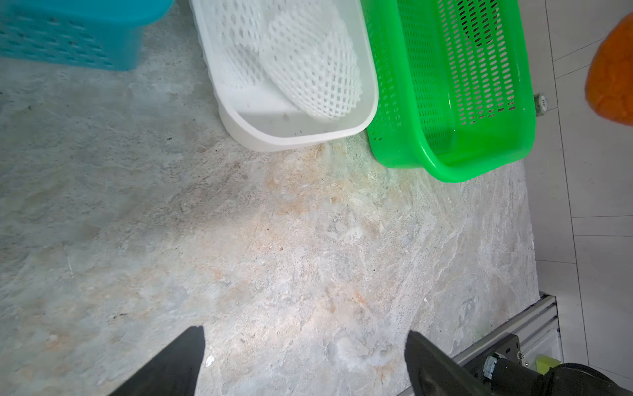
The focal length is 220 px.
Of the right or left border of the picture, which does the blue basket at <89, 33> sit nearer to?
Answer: left
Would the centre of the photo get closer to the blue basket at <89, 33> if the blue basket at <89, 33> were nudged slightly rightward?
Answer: yes
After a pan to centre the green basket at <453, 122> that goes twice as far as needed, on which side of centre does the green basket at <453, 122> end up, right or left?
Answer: left
